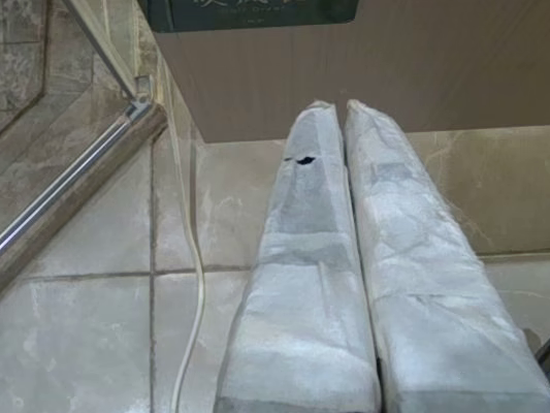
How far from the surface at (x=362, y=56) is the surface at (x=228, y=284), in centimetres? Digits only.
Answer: 33.7
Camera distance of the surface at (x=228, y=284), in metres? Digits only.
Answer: 0.627
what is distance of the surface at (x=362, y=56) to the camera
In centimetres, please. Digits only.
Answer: 33.6
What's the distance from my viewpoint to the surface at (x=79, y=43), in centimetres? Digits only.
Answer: 65.5
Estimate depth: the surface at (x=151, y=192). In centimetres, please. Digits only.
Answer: 64.8
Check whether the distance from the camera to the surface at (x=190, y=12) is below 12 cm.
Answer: No
